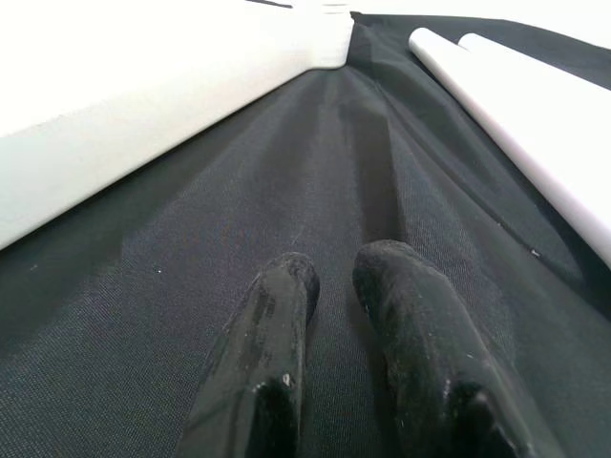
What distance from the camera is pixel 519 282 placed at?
13.0 centimetres

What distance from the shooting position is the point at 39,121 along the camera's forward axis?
0.116 meters

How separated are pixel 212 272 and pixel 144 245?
2.9cm

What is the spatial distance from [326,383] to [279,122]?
0.516ft

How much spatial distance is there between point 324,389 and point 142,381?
4.8cm

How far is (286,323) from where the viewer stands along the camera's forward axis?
0.066m

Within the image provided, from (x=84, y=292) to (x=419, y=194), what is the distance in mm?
129

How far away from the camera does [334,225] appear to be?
0.497 feet

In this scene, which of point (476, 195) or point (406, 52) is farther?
point (406, 52)

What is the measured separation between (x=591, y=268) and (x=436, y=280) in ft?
0.335

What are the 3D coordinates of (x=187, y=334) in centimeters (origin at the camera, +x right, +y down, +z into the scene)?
(-3.5, 3.2, 11.2)

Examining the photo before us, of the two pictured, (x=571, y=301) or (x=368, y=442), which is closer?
(x=368, y=442)

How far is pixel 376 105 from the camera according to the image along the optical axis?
0.250 metres

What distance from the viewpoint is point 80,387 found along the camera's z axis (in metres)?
0.100

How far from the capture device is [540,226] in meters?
0.158

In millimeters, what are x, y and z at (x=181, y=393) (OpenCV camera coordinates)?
(-31, 42, 96)

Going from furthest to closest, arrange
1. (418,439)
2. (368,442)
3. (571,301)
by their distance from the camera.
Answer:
(571,301), (368,442), (418,439)

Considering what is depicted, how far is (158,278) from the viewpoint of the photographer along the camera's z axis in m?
0.129

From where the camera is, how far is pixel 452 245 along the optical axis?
13.7cm

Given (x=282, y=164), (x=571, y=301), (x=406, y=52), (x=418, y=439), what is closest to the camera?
(x=418, y=439)

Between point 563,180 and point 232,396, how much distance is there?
16.5 cm

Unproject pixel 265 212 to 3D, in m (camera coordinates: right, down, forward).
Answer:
(-0.017, -0.005, 0.156)

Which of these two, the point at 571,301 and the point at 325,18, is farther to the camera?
the point at 325,18
